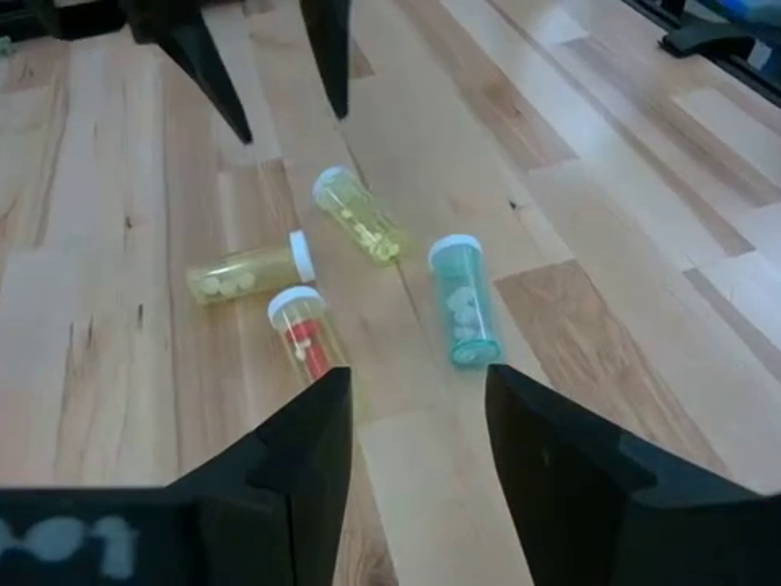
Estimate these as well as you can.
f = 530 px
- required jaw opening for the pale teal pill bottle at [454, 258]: 2.4 centimetres
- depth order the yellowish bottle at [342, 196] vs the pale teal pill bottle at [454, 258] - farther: the yellowish bottle
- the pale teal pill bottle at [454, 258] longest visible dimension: 6.4 centimetres
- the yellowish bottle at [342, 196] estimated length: 6.3 centimetres
